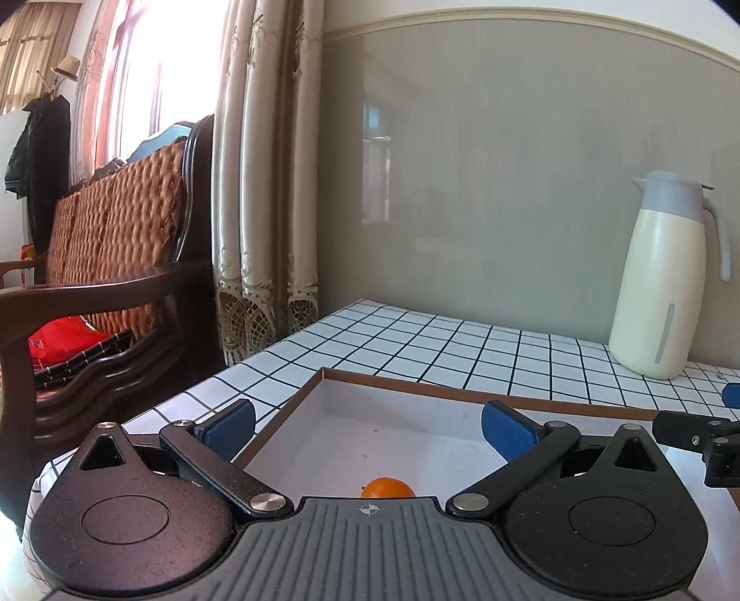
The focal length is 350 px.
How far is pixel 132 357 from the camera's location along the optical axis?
57.2cm

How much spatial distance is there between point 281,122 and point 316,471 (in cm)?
55.9

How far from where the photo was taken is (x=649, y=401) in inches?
11.73

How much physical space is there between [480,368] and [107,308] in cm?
56.5

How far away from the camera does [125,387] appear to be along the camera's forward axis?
527mm

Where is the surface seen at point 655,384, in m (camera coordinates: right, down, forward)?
(0.372, 0.084, 0.332)

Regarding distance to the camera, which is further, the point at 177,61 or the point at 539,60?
the point at 177,61

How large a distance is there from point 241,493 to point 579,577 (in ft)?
0.22

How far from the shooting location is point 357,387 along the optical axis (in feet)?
0.90

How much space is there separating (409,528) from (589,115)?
59.1 centimetres

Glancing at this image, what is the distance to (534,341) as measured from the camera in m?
0.47

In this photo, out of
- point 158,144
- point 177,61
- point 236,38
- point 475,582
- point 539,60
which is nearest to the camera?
point 475,582

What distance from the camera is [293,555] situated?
0.05m

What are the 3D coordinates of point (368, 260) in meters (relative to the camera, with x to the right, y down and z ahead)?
(-0.004, -0.110, 0.631)

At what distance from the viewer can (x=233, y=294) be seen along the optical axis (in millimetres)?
596

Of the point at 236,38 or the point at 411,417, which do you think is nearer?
the point at 411,417

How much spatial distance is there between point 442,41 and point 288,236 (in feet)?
1.50

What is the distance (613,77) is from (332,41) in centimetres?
53.6

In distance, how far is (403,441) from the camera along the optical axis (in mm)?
261

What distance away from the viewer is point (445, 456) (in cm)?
24.5

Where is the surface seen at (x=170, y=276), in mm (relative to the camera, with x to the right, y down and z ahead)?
(-374, -82, 570)

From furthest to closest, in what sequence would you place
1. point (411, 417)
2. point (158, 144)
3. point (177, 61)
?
point (177, 61), point (158, 144), point (411, 417)

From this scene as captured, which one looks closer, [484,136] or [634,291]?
[634,291]
